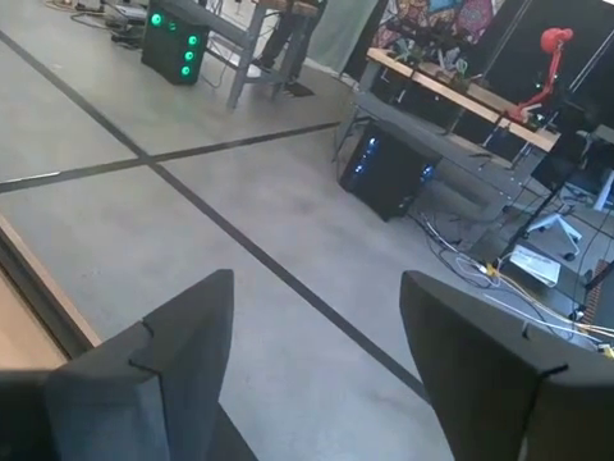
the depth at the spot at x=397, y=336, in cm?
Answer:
193.6 centimeters.
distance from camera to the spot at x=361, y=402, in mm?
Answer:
1562 millimeters.
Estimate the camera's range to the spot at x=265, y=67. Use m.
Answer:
3.631 meters.
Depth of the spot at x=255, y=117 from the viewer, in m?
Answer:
3.321 meters.
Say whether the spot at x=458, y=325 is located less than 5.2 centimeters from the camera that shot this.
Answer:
No.
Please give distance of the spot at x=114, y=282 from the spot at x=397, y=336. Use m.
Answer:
1.246 meters.
